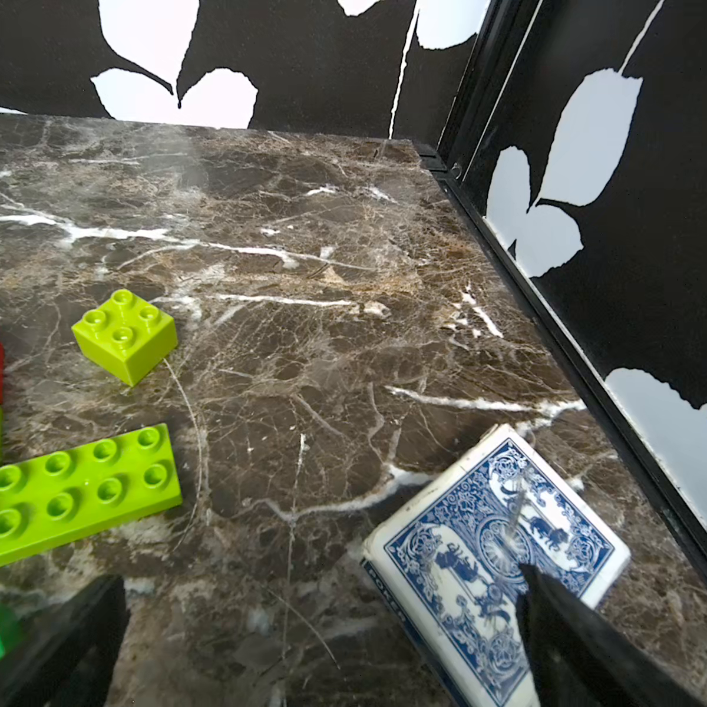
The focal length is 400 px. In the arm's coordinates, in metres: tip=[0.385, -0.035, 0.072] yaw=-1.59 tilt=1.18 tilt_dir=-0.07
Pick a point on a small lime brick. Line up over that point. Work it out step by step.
Small lime brick: pixel (126, 334)
Going straight down, the gripper lands at: (297, 636)
Offset right in the image ~ -0.087 m
Offset up in the image ~ 0.103 m
Image right, in the arm's axes = (cos(yaw), sin(yaw)) = (cos(-1.59), sin(-1.59)) = (-0.019, -1.000)
Image up, in the arm's axes = (-sin(yaw), cos(yaw)) = (1.000, -0.019)
Move = offset right * image right + offset up * image up = -0.087 * (-0.019, -1.000) + 0.103 * (1.000, -0.019) = (0.105, 0.085) m
New position = tip + move = (0.385, -0.035) + (0.105, 0.085) = (0.490, 0.050) m
Distance to move = sqrt(0.105**2 + 0.085**2) = 0.135 m
Lined up to begin with (within 0.02 m)? 0.135 >= 0.02, so no
